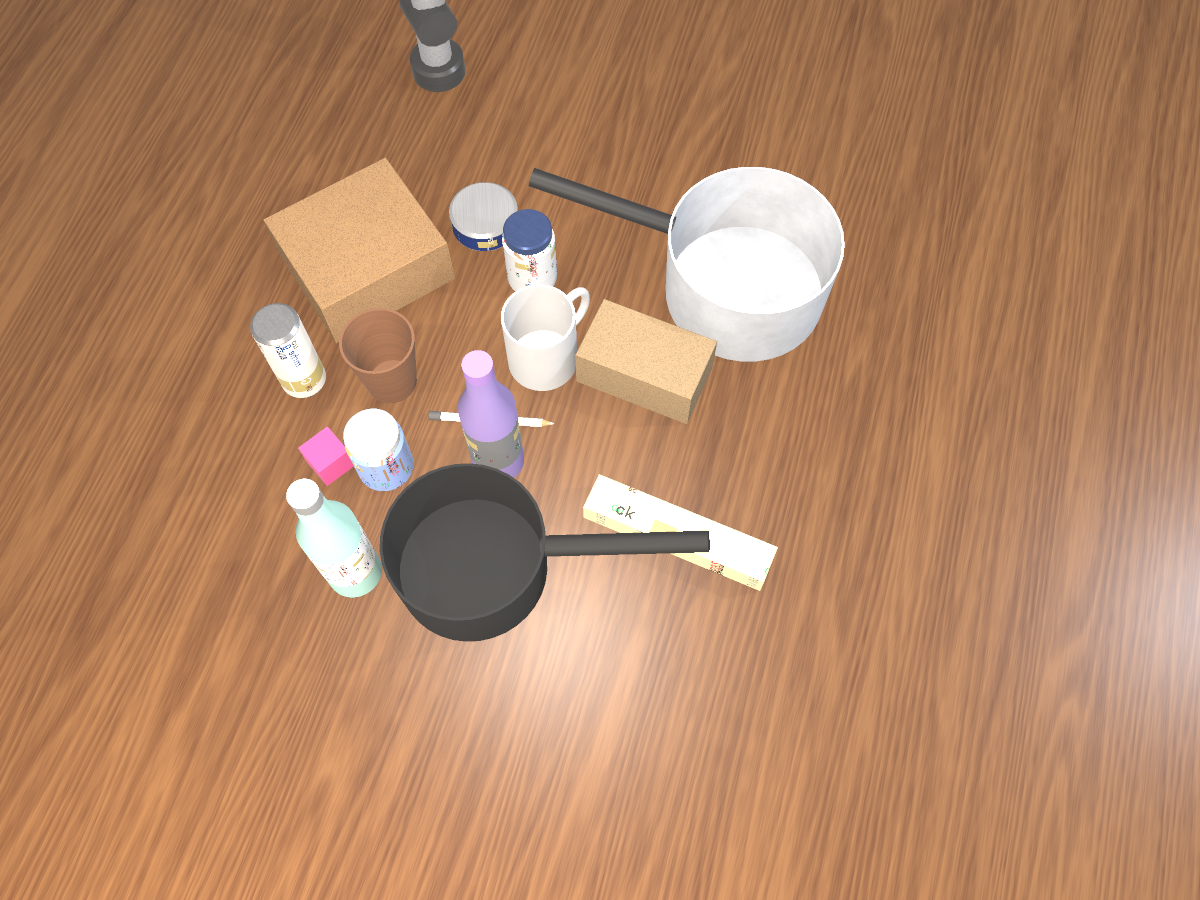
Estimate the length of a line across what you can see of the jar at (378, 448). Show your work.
True size ≈ 6.2 cm
Opposite edges: (352, 462), (404, 436)
Size in pixels = sqrt((404 - 352)^2 + (462 - 436)^2) = 58 px
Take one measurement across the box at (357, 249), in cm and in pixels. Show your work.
True size ≈ 17.1 cm
Opposite edges: (297, 282), (425, 213)
Size in pixels = sqrt((425 - 297)^2 + (282 - 213)^2) = 145 px
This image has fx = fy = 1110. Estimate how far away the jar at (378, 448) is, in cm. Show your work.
Depth = focal length * true size / size in pixels = 1110 * 6.2 / 58 = 118.7 cm
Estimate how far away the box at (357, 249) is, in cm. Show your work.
Depth = focal length * true size / size in pixels = 1110 * 17.1 / 145 = 130.9 cm
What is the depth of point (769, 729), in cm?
115.3
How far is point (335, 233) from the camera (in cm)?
131.0
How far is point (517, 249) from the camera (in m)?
1.27
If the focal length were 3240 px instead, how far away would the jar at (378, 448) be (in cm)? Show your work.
Depth = focal length * true size / size in pixels = 3240 * 6.2 / 58 = 346.3 cm
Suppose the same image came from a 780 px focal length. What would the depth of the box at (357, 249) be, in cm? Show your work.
Depth = focal length * true size / size in pixels = 780 * 17.1 / 145 = 92.0 cm
